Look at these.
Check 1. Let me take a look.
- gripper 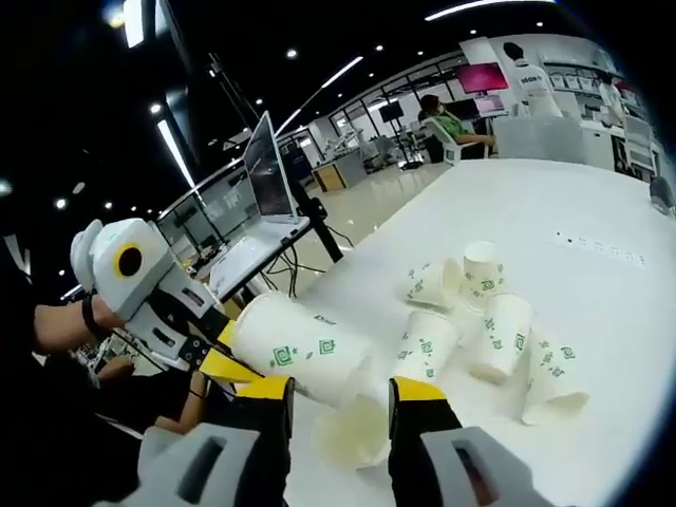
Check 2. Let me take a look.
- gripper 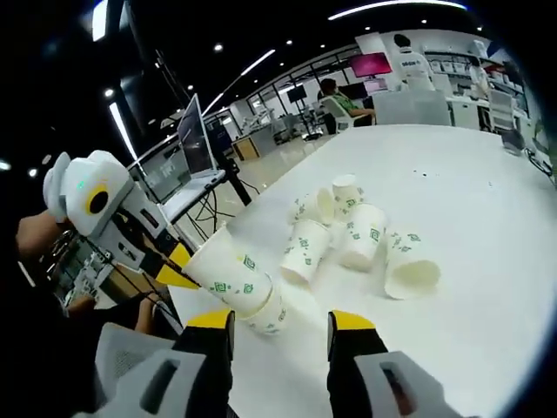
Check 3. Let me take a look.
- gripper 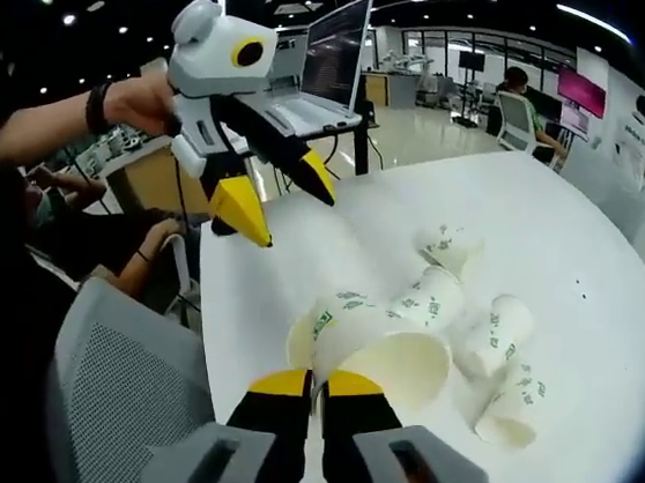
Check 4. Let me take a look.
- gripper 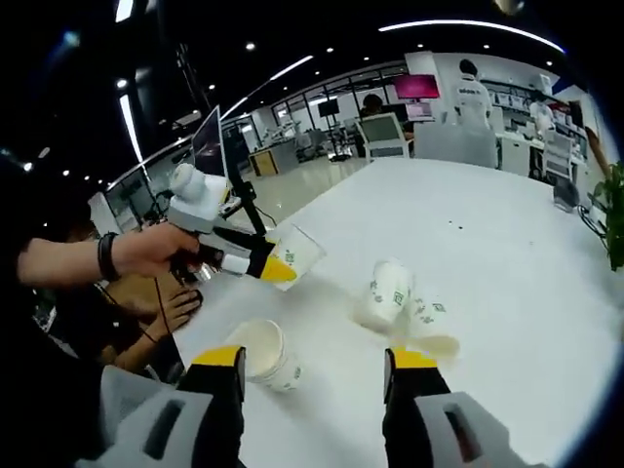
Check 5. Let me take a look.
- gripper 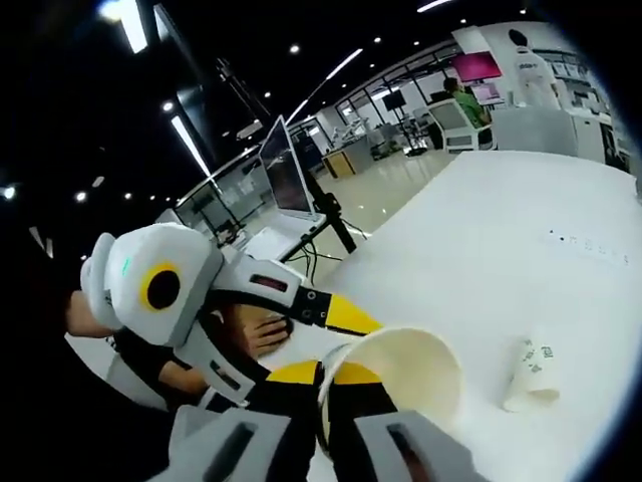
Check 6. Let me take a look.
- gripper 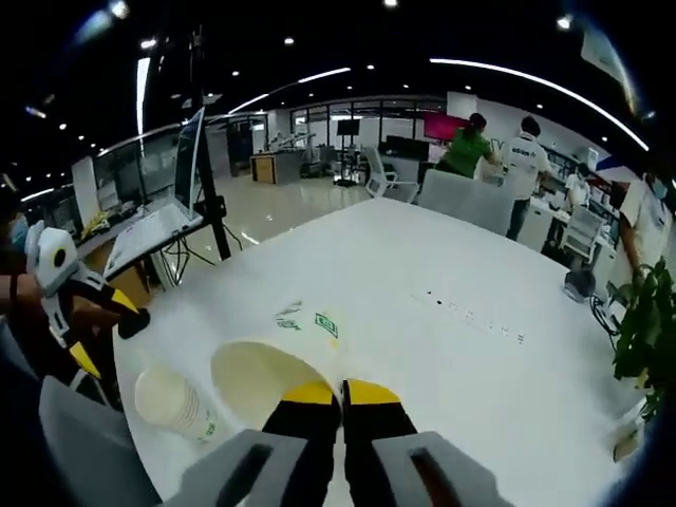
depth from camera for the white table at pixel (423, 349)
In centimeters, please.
32.8
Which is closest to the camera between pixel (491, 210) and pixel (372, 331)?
pixel (372, 331)
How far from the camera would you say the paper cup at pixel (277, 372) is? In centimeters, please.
9.0
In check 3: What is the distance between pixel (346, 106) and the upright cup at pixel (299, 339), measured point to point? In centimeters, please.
37.3
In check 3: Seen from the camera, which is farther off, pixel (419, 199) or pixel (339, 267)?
pixel (419, 199)
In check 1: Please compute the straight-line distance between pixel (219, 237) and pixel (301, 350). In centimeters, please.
578.9
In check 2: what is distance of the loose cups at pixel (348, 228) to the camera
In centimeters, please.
25.3
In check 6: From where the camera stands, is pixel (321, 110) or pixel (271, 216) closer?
pixel (271, 216)
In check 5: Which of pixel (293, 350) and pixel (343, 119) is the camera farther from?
pixel (343, 119)
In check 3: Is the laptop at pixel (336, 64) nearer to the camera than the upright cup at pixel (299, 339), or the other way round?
upright cup
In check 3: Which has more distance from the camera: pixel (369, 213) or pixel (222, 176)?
pixel (369, 213)
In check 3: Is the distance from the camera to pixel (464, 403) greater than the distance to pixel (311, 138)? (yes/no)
No.
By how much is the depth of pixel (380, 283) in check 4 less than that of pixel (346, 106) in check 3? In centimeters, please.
10.7
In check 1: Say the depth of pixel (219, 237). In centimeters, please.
497.8
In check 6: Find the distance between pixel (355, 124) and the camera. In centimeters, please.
334.7
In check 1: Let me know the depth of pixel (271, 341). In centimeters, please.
12.8
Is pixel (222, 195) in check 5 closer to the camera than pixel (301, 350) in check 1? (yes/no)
No.
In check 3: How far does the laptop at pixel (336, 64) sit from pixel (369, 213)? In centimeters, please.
30.1
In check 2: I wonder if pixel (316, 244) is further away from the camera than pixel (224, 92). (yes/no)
No.
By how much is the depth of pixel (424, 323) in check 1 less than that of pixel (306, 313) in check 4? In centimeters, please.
11.1
